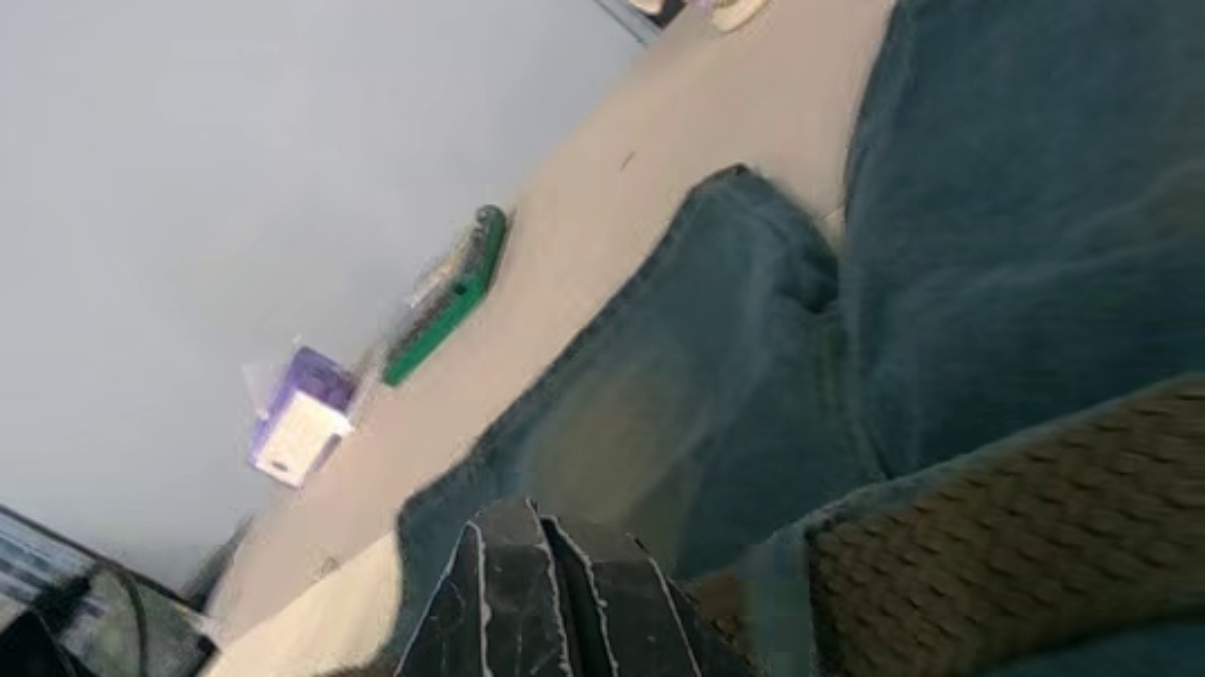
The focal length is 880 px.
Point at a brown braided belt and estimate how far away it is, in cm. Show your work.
Location: (1066, 538)
Edge pixels: (996, 456), (1048, 647)
Span in pixels = √((1048 − 996)² + (647 − 456)²) = 198 px
True span ≈ 3.3 cm
Distance from the camera = focal length × true span / span in pixels = 880 × 3.3 / 198 = 14.7 cm
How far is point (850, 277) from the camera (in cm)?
26.2
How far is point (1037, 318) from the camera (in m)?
0.195
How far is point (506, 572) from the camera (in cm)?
7.4
